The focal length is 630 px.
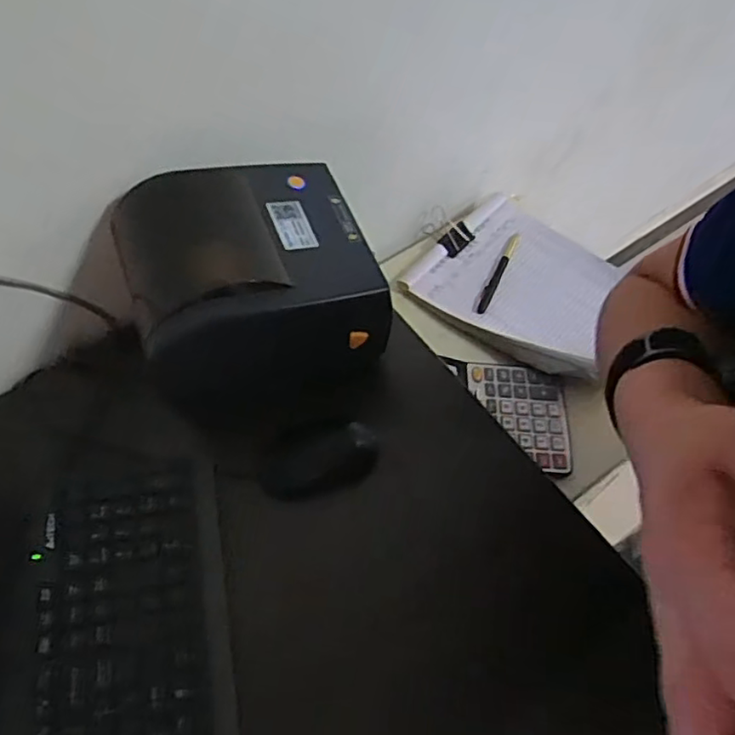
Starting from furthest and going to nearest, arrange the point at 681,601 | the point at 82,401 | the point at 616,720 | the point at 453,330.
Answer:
the point at 453,330 > the point at 82,401 > the point at 616,720 > the point at 681,601

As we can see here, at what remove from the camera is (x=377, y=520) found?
0.573 m

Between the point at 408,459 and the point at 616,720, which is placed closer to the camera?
the point at 616,720

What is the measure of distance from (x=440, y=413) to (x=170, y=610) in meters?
0.289

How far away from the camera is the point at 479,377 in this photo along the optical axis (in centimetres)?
76.2

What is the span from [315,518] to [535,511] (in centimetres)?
19.8

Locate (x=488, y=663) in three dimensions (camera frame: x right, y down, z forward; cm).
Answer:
(10.0, 24.5, 52.1)

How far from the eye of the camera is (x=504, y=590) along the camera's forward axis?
21.36 inches

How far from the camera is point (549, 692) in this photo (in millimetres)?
503

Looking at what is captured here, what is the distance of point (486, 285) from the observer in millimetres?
835

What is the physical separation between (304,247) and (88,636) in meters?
0.353

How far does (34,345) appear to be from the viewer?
60.2 centimetres

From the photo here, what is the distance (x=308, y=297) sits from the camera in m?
0.504

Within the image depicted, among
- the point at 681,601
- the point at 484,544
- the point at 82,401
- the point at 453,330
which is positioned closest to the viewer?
the point at 681,601

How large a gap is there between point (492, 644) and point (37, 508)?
40.8 centimetres

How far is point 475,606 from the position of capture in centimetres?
54.1

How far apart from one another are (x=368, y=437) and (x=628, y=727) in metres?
0.307

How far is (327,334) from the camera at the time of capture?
60.8cm

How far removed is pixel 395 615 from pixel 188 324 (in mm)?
301

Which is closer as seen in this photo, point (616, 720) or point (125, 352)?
point (616, 720)

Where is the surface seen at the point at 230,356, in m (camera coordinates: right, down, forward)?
(-0.129, -0.010, 0.595)

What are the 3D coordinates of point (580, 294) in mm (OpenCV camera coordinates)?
(273, -93, 809)

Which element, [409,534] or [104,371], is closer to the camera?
[409,534]
